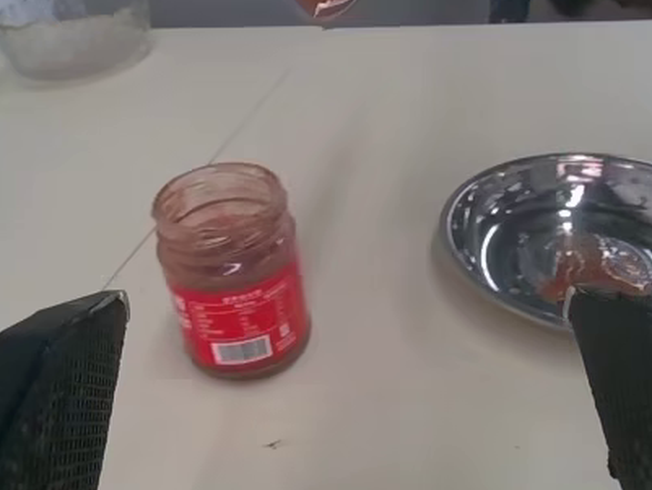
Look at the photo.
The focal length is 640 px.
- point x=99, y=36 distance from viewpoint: 62 centimeters
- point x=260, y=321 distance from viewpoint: 27 centimeters
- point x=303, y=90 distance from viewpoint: 55 centimeters
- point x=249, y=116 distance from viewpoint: 52 centimeters
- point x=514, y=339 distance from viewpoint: 29 centimeters
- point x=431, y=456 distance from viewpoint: 25 centimeters
